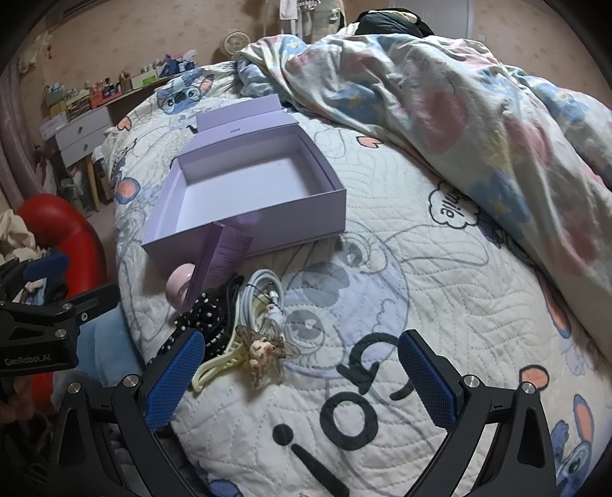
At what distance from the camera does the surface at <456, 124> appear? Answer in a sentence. It's roughly 27.0 centimeters from the lens.
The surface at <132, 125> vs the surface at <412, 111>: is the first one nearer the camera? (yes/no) No
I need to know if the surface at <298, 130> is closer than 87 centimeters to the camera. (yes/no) Yes
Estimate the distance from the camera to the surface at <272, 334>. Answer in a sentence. I'd say 19.1 centimeters.
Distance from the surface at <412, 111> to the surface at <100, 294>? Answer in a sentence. The distance is about 50.1 centimeters.
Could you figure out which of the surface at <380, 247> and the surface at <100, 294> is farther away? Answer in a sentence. That would be the surface at <380, 247>.
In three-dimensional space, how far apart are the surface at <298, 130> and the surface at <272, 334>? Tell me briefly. Around 33.1 centimeters, point to point.
